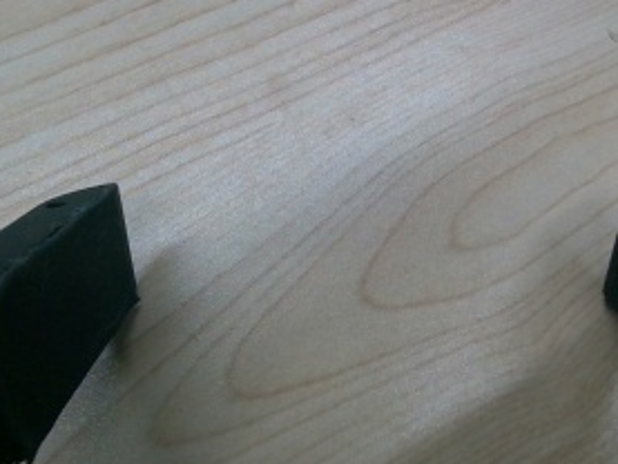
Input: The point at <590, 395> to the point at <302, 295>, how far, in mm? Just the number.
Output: 56
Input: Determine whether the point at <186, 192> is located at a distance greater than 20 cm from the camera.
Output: Nope
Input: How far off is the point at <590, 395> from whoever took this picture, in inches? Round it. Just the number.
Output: 3
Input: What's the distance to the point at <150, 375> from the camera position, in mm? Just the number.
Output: 90
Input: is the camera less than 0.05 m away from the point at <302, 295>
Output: Nope
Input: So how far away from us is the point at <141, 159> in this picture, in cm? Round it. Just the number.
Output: 11
